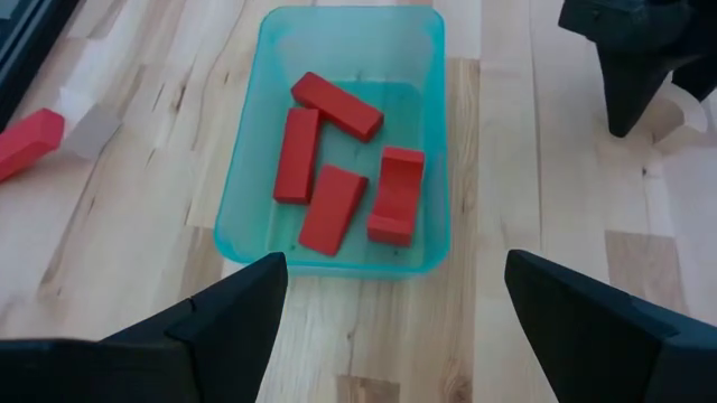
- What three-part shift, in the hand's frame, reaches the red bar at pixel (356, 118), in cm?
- 1.5 cm left, 2.3 cm up and 18.7 cm forward.
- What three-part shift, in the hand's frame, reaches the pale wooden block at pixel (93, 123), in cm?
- 22.4 cm left, 1.9 cm up and 19.3 cm forward.
